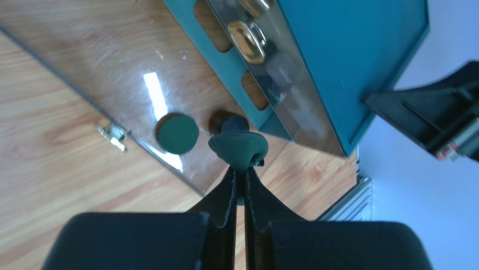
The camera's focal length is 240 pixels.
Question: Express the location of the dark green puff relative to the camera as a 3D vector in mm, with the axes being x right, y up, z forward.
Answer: [-2, -6, 132]

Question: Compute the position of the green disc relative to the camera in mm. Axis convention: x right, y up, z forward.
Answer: [-80, 5, 301]

